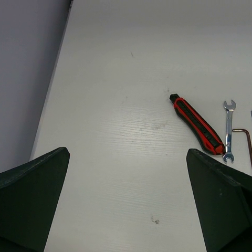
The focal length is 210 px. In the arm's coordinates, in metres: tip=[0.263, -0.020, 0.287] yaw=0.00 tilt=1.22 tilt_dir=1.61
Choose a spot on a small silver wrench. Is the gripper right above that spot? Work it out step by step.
Small silver wrench: pixel (229, 131)
Spot straight below the gripper: (146, 182)
Error right in the image ~ 0.169 m
Error up in the image ~ 0.100 m
Image right, in the arm's axes = (cos(yaw), sin(yaw)) = (cos(0.00), sin(0.00)) = (1.000, 0.000)
Image up, in the arm's axes = (-sin(yaw), cos(yaw)) = (0.000, 1.000)
Move = error right * image right + error up * image up = 0.169 * (1.000, 0.000) + 0.100 * (0.000, 1.000) = (0.169, 0.100) m
Goal = tip + move = (0.263, -0.020) + (0.169, 0.100) = (0.432, 0.080) m
Distance to move = sqrt(0.169**2 + 0.100**2) = 0.196 m
Lined up (within 0.02 m)? 0.196 >= 0.02, so no
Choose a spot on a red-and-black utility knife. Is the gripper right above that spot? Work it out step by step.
Red-and-black utility knife: pixel (197, 125)
Spot straight below the gripper: (146, 182)
Error right in the image ~ 0.103 m
Error up in the image ~ 0.110 m
Image right, in the arm's axes = (cos(yaw), sin(yaw)) = (cos(0.00), sin(0.00)) = (1.000, 0.000)
Image up, in the arm's axes = (-sin(yaw), cos(yaw)) = (0.000, 1.000)
Move = error right * image right + error up * image up = 0.103 * (1.000, 0.000) + 0.110 * (0.000, 1.000) = (0.103, 0.110) m
Goal = tip + move = (0.263, -0.020) + (0.103, 0.110) = (0.366, 0.090) m
Distance to move = sqrt(0.103**2 + 0.110**2) = 0.151 m
Lined up (within 0.02 m)? 0.151 >= 0.02, so no
